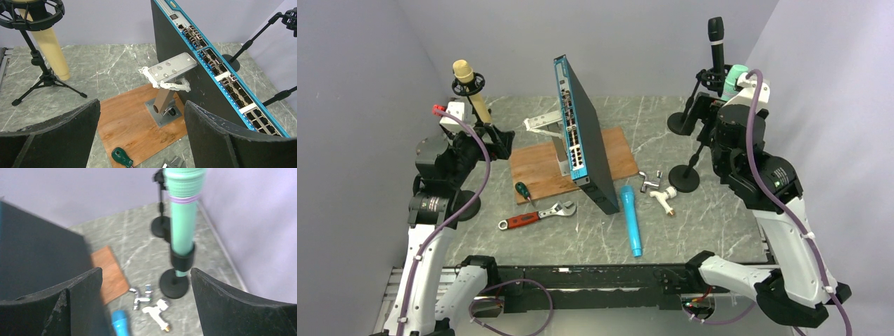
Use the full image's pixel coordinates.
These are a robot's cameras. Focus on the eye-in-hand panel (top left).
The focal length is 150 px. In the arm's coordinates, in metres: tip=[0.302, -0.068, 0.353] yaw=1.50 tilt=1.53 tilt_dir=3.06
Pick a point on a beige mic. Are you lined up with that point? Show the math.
Beige mic: pixel (45, 42)
Going straight down, the gripper lands at: (120, 160)
Error right in the image: about -0.167 m
Error up in the image: about 0.145 m
Image right, in the arm's axes = (cos(yaw), sin(yaw)) = (cos(1.50), sin(1.50)) = (0.071, 0.997)
Image up, in the arm's axes = (-sin(yaw), cos(yaw)) = (-0.997, 0.071)
Move = error right * image right + error up * image up = -0.167 * (0.071, 0.997) + 0.145 * (-0.997, 0.071) = (-0.156, -0.156) m
Target = tip + move = (0.302, -0.068) + (-0.156, -0.156) = (0.146, -0.224) m
Length of the move = sqrt((-0.156)^2 + (-0.156)^2) = 0.221 m
Lined up (within 0.02 m)? 0.221 >= 0.02, so no
